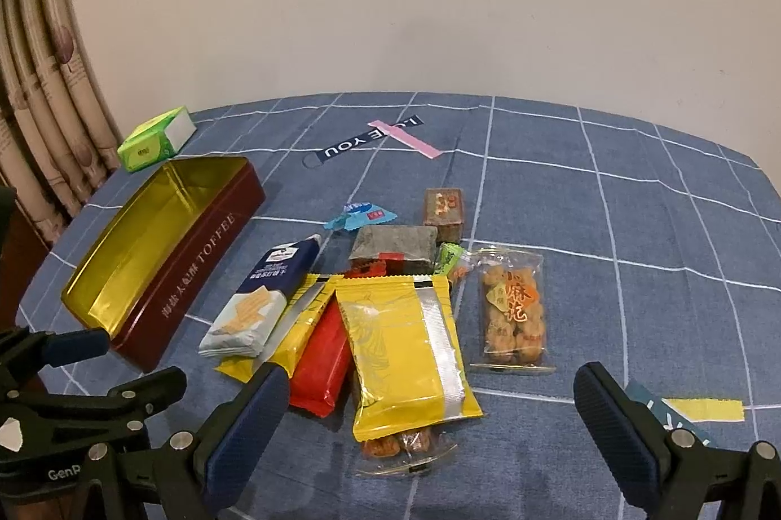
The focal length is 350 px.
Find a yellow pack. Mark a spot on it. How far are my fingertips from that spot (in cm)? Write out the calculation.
Where the fingertips would meet: at (434, 360), depth: about 12.9 cm
Yellow pack: at (403, 339), depth: about 19.1 cm
Ahead = object depth - fingertip depth = 19.1 - 12.9 = 6.2 cm
Right of the fingertips: about -1.7 cm
Down from the fingertips: about 0.5 cm
Distance = sqrt(ahead^2 + right^2 + down^2) = sqrt(6.2^2 + (-1.7)^2 + 0.5^2) = 6.4 cm
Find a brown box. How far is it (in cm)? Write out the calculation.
Position in the image: (444, 204)
Edge pixels: (424, 214), (463, 215)
Size in pixels = sqrt((463 - 424)^2 + (215 - 214)^2) = 39 px
Physical size: about 3.2 cm
Depth = focal length * physical size / size in pixels = 350 * 3.2 / 39 = 28.7 cm
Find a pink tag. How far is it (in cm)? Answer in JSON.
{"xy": [397, 133], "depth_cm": 40.6}
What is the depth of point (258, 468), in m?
0.173
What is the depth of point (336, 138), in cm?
41.1
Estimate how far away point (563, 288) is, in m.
0.251
